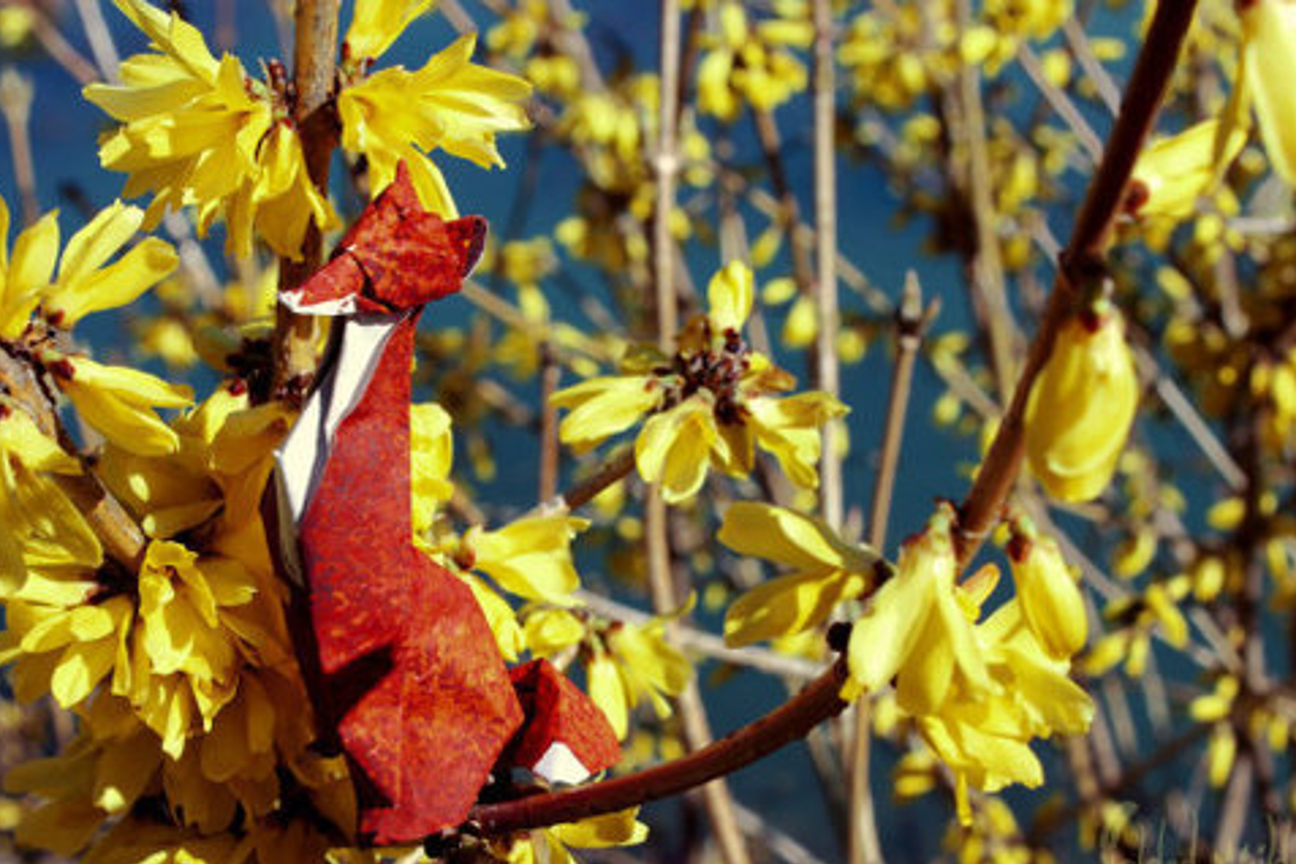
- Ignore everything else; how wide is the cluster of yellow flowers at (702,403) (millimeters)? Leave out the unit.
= 30
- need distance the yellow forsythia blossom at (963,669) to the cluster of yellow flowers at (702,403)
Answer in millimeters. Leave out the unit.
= 69
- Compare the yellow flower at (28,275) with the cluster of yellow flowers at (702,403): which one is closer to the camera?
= yellow flower
